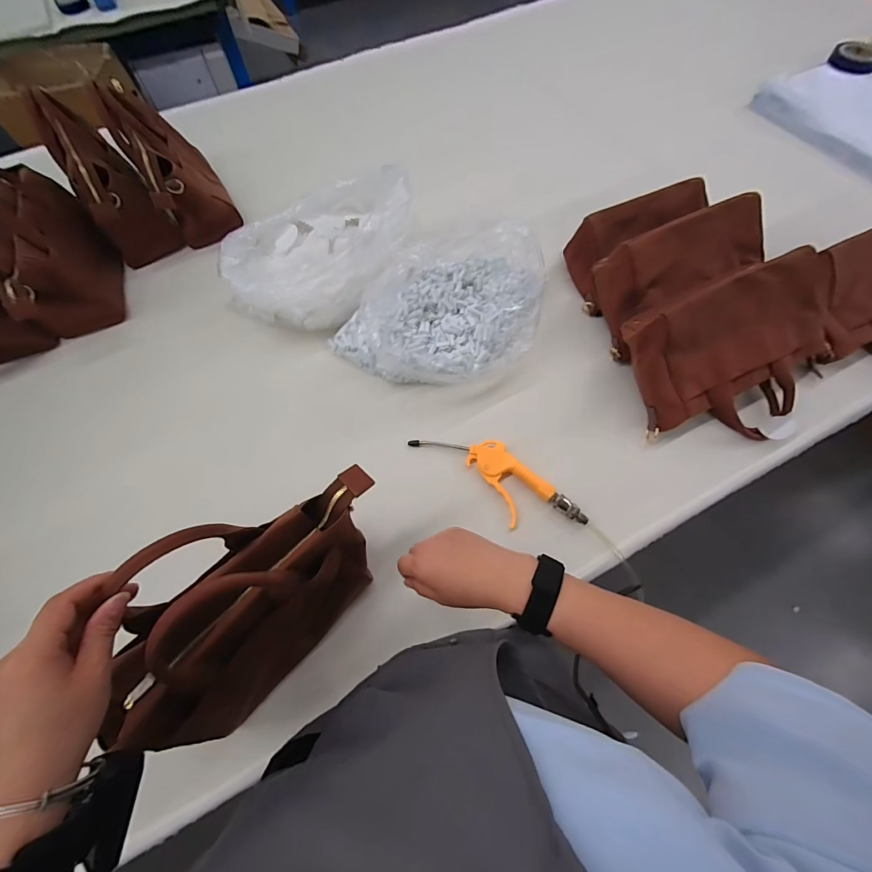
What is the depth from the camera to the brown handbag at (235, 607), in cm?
41.1
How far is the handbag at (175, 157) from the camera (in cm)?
76.8
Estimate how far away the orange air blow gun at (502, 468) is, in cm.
57.5
